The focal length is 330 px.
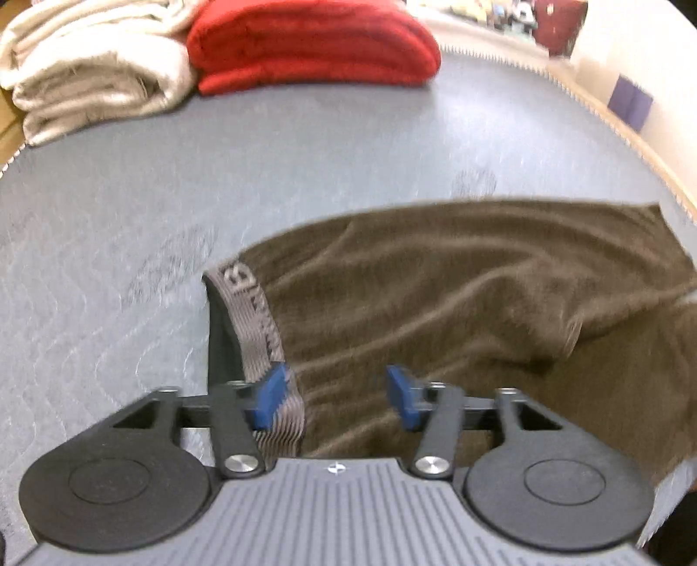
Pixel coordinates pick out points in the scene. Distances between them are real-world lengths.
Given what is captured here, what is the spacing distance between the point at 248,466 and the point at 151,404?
0.04m

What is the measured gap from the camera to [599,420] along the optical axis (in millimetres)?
244

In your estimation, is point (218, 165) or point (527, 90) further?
point (527, 90)

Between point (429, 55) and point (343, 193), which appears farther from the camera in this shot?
point (429, 55)

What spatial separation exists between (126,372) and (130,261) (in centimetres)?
14.9

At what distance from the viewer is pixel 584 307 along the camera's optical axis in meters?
0.30

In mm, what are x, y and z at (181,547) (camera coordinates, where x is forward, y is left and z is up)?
(36, 26, -42)

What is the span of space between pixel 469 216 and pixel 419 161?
159 mm

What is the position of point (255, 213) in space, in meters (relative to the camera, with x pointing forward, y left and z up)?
(0.397, 0.109, 0.099)

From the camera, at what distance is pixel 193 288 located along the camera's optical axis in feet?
1.08

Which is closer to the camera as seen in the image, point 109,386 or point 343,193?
point 109,386

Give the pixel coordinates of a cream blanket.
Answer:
(91, 73)

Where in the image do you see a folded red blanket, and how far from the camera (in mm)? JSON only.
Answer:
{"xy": [314, 44], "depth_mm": 547}

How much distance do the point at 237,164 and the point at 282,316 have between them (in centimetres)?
29.7

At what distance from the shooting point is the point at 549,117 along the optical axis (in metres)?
0.71

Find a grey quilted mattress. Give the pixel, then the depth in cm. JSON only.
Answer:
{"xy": [304, 144], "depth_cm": 49.3}

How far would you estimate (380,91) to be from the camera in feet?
2.13

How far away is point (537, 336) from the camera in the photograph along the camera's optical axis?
0.26 meters

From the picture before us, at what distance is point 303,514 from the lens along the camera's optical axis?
0.05 meters

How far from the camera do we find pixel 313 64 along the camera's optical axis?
1.968ft
